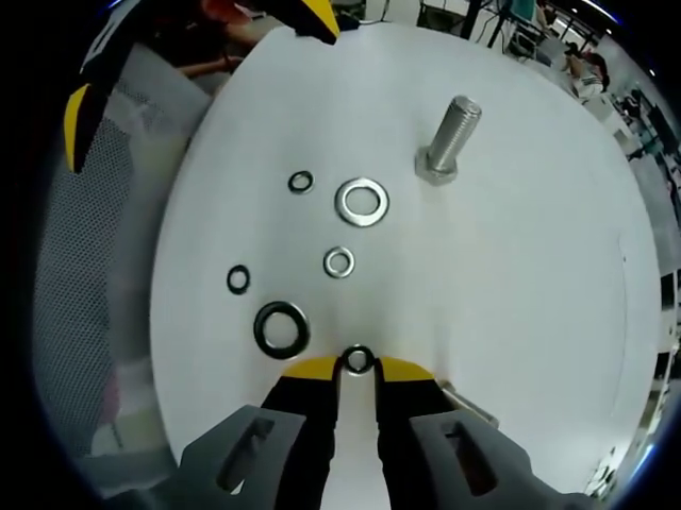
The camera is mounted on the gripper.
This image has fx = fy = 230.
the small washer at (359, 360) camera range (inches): 4.8
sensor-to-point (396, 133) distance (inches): 6.4
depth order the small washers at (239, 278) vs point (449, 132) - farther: small washers at (239, 278)
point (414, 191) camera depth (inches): 5.9
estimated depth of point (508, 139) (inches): 6.6
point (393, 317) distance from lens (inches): 5.1
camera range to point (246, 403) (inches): 4.5
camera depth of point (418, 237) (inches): 5.5
